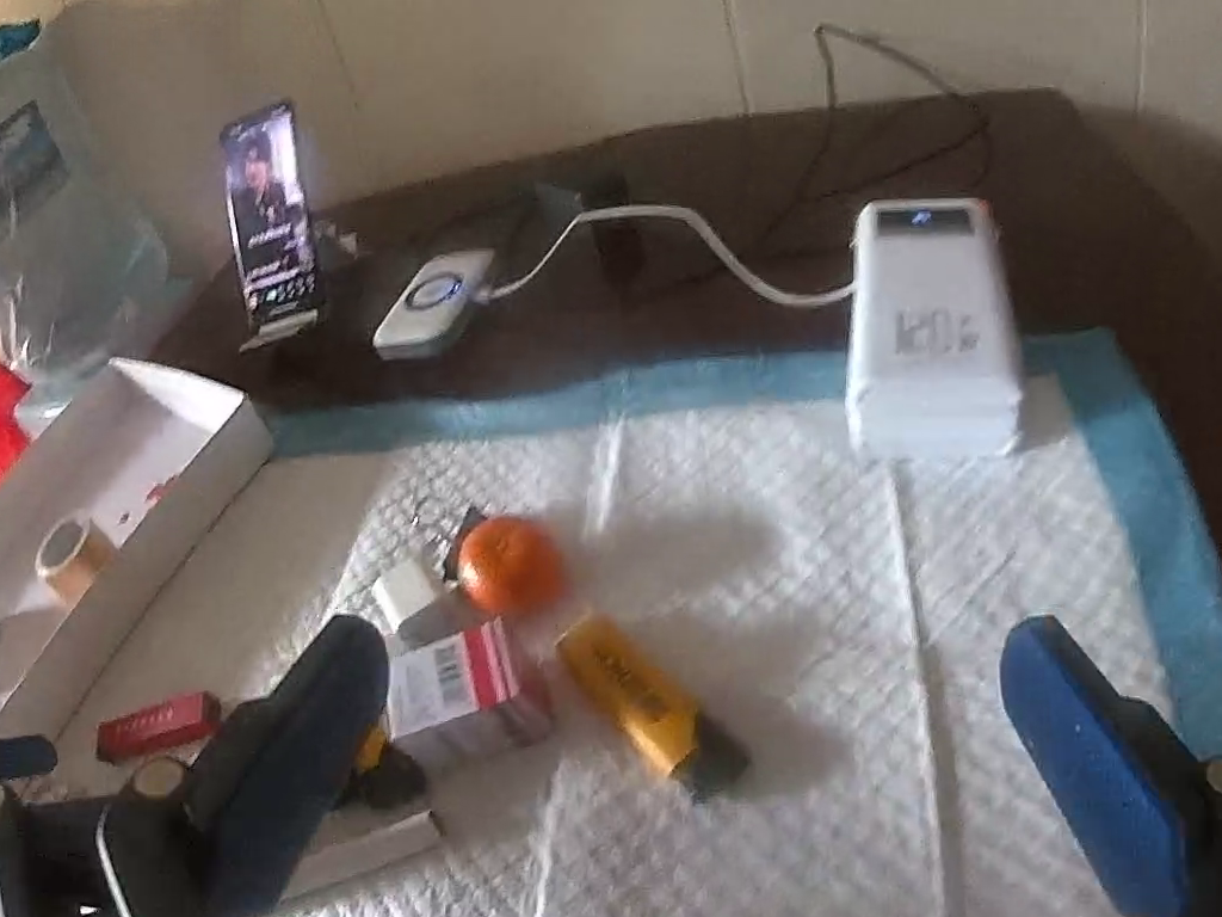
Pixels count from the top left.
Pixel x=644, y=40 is 8.0 cm above the table.
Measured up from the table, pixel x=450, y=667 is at 3.1 cm.
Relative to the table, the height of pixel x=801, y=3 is 9.3 cm.
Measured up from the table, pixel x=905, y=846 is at 0.0 cm.
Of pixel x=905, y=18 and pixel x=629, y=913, pixel x=905, y=18 is higher.
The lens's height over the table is 22.2 cm.
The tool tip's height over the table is 11.2 cm.
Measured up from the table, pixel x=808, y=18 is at 7.8 cm.
